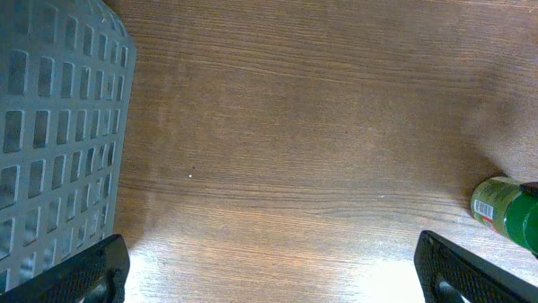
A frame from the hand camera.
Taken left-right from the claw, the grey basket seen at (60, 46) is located 16 centimetres left.
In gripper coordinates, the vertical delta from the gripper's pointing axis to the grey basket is 4 centimetres up.
